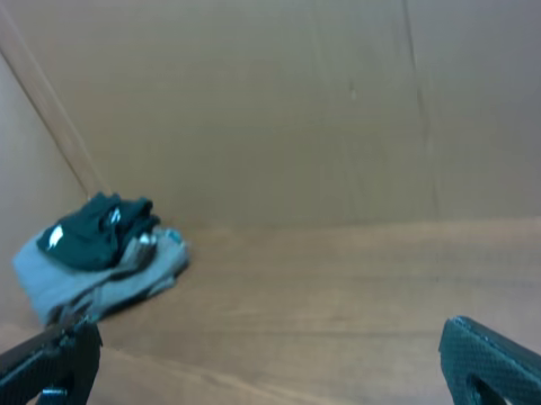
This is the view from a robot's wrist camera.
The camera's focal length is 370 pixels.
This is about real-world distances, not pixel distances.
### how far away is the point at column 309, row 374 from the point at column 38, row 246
56.6 cm.

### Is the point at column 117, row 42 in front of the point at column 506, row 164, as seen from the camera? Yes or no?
No.

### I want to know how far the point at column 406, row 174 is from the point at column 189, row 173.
46.9 cm.

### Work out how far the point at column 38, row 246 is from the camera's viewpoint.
68.9 cm.

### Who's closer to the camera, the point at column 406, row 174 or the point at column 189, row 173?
The point at column 406, row 174.

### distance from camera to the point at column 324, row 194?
70.6 cm.

